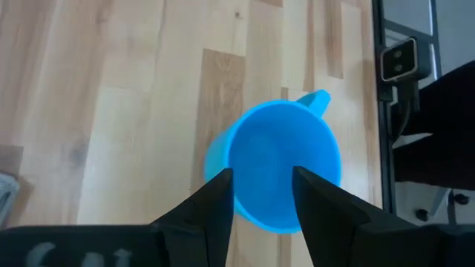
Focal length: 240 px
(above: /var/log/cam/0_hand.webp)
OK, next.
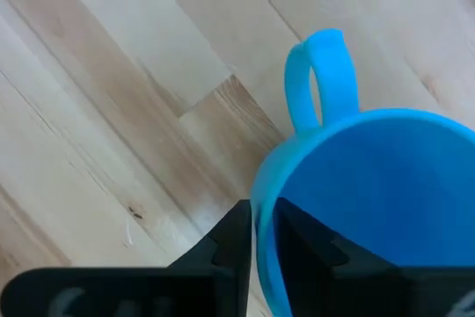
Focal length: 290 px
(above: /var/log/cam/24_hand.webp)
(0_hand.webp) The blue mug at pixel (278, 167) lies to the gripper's right.
